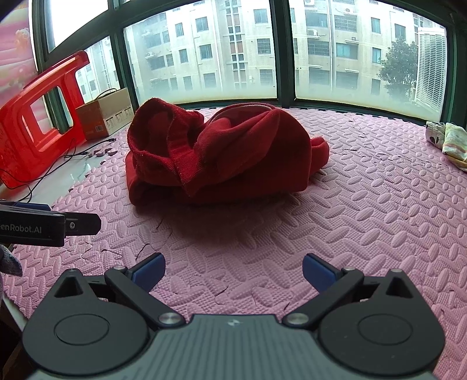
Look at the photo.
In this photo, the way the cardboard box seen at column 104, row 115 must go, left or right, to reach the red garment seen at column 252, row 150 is right.
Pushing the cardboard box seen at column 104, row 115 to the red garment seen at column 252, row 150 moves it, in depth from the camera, closer
